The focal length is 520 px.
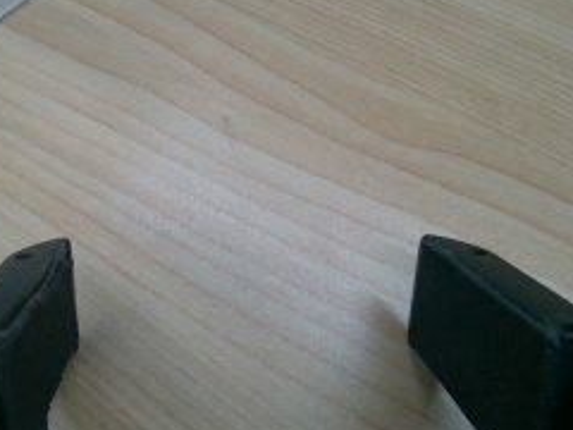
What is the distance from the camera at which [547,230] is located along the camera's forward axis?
0.424 ft

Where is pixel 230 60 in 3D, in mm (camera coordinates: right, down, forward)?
(-16, -43, 145)

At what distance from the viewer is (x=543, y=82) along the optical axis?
0.507 feet

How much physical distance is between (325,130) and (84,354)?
0.262 ft

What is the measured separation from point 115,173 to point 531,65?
0.118 metres

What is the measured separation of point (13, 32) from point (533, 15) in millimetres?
153

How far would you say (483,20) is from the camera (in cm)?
16.6

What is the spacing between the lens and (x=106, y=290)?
0.348ft

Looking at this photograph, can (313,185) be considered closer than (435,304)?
No

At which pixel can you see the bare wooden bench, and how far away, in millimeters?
(318,127), 137 millimeters

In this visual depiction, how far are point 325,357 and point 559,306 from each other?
0.047 metres

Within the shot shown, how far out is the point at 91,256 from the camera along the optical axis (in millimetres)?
110

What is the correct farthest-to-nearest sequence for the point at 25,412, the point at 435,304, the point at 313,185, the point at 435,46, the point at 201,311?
the point at 435,46
the point at 313,185
the point at 201,311
the point at 435,304
the point at 25,412

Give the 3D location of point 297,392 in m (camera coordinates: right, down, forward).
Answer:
(0.002, 0.035, 0.102)

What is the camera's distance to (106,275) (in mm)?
108

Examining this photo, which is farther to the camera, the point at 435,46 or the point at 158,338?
the point at 435,46

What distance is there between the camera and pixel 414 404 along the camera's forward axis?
10.4 centimetres

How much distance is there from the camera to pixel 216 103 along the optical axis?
136 mm
